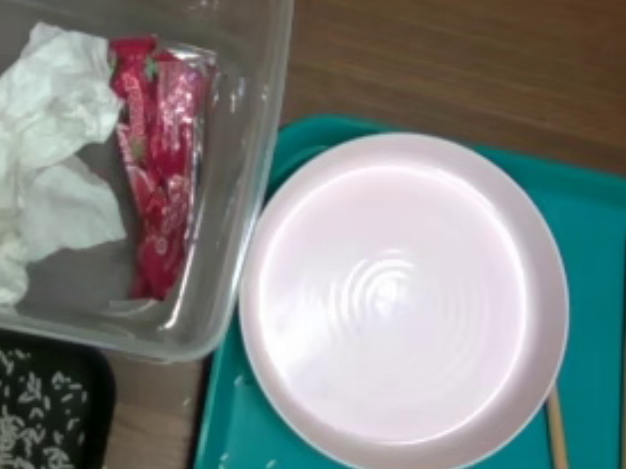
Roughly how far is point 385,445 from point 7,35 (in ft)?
1.005

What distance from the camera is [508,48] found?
1.569 ft

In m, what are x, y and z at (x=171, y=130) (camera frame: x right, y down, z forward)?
(-0.074, -0.054, 0.382)

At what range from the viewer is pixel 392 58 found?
45.6 cm

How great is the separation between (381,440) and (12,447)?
201 mm

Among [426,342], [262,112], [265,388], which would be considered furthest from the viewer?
[426,342]

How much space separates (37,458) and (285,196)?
0.192 m

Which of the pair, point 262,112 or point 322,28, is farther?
point 322,28

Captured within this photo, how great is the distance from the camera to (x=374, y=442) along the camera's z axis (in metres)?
0.418

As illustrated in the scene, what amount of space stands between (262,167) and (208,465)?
165mm

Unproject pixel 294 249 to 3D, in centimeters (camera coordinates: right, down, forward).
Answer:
(-1.2, 0.8, 41.7)

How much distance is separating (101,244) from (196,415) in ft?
0.348

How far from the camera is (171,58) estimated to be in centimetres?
38.5

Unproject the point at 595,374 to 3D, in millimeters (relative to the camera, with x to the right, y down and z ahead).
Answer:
(162, 82, 464)

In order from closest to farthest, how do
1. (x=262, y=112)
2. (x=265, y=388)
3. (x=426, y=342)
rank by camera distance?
(x=262, y=112), (x=265, y=388), (x=426, y=342)

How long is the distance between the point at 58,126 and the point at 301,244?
0.487 ft

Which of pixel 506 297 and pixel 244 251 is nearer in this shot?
pixel 244 251

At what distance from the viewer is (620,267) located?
1.566 feet

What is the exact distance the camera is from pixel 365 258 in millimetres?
430

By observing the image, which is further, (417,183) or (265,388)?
(417,183)

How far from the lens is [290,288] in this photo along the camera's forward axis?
0.415 metres

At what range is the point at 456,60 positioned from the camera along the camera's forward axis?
1.533ft

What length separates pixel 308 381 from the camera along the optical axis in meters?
0.412
